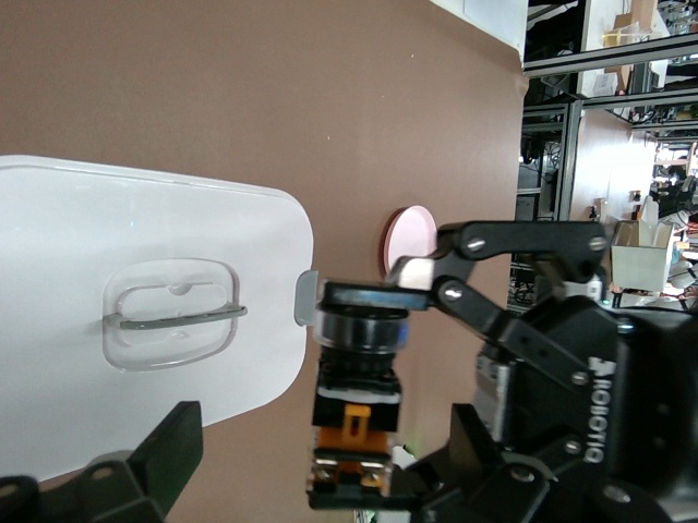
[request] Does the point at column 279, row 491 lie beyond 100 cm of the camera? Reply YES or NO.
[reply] NO
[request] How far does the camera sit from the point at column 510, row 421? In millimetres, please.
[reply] 167
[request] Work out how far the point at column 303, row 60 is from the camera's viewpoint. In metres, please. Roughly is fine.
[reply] 0.63
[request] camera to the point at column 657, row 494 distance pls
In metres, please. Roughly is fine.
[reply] 0.16
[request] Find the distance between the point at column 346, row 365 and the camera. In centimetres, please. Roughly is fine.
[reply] 15
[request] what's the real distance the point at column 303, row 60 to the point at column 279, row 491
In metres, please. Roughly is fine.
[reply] 0.70
